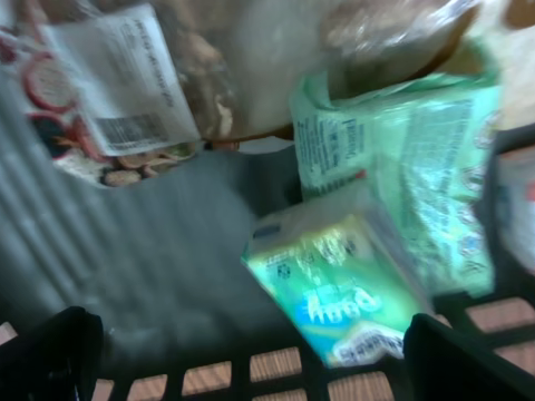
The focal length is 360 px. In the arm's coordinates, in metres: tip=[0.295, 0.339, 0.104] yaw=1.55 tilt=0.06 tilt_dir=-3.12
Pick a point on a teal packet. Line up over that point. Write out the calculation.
Teal packet: at (327, 257)
Where the gripper would land: (247, 247)
Offset right in the picture ≈ 0.027 m
Offset up in the picture ≈ 0.002 m
Picture right, in the arm's axes = (cos(yaw), sin(yaw)) = (cos(1.55), sin(1.55)) = (0.021, 1.000)
Picture up, in the arm's axes = (-sin(yaw), cos(yaw)) = (-1.000, 0.021)
Move = offset right × picture right + offset up × picture up = 0.027 × (0.021, 1.000) + 0.002 × (-1.000, 0.021) = (-0.001, 0.027) m
New position = tip + move = (0.295, 0.339) + (-0.001, 0.027) = (0.294, 0.366) m
Distance to move = √((-0.001)² + 0.027²) = 0.027 m
Already lined up (within 0.02 m)? 0.027 ≥ 0.02, so no
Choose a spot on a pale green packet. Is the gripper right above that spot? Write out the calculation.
Pale green packet: at (408, 134)
Where the gripper would land: (247, 247)
Offset right in the picture ≈ 0.054 m
Offset up in the picture ≈ 0.042 m
Picture right, in the arm's axes = (cos(yaw), sin(yaw)) = (cos(1.55), sin(1.55)) = (0.021, 1.000)
Picture up, in the arm's axes = (-sin(yaw), cos(yaw)) = (-1.000, 0.021)
Move = offset right × picture right + offset up × picture up = 0.054 × (0.021, 1.000) + 0.042 × (-1.000, 0.021) = (-0.041, 0.055) m
New position = tip + move = (0.295, 0.339) + (-0.041, 0.055) = (0.254, 0.394) m
Distance to move = √((-0.041)² + 0.055²) = 0.069 m
Lined up (within 0.02 m)? 0.069 ≥ 0.02, so no
